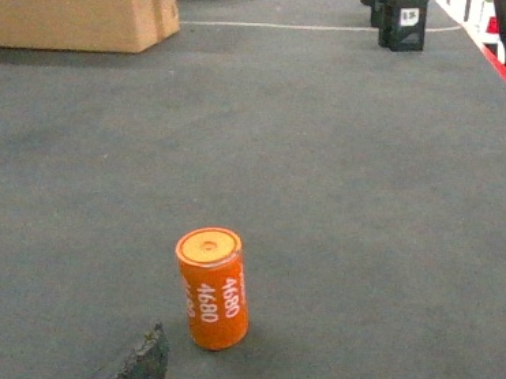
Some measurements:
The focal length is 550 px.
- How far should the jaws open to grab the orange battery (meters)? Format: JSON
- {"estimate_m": 0.042}
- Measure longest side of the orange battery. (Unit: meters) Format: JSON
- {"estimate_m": 0.090}
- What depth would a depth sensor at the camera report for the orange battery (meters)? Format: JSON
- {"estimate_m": 0.377}
